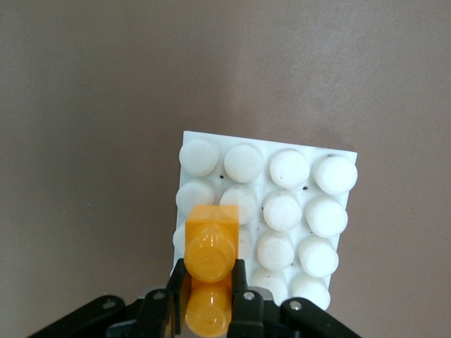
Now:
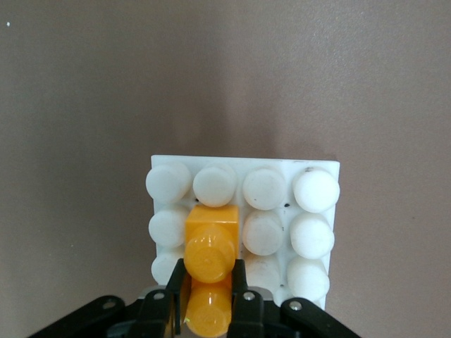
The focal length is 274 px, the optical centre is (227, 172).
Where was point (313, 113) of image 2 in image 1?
[337, 106]
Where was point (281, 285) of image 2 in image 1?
[291, 263]
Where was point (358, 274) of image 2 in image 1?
[361, 257]
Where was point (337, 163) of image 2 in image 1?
[355, 153]
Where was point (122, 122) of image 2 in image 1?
[158, 97]
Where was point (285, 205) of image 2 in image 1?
[304, 188]
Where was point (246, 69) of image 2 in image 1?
[281, 60]
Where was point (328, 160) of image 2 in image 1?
[346, 150]
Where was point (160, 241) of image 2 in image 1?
[185, 211]
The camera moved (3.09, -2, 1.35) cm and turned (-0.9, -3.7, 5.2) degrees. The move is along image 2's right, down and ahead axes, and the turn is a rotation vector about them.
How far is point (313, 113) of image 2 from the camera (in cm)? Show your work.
Same point in image 1: (337, 106)
Lens distortion: small
Without the rotation = (337, 106) rotated by (0.9, 3.7, -5.2) degrees = (352, 89)
Parallax in x = 352 - 313 = 39 px
Pixels from centre = 352 - 227 = 125 px
Depth = (focal length × move right - pixels from centre × move ahead) / parallax = (274 × 3.09 - 125 × 1.35) / 39 = (846.66 - 168.75) / 39 = 677.91 / 39 = 17.4 cm
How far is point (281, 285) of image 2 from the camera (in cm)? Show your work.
Same point in image 1: (291, 263)
Lens distortion: small
Without the rotation = (291, 263) rotated by (0.9, 3.7, -5.2) degrees = (318, 253)
Parallax in x = 318 - 281 = 37 px
Pixels from centre = 318 - 227 = 91 px
Depth = (focal length × move right - pixels from centre × move ahead) / parallax = (274 × 3.09 - 91 × 1.35) / 37 = (846.66 - 122.85) / 37 = 723.81 / 37 = 19.6 cm
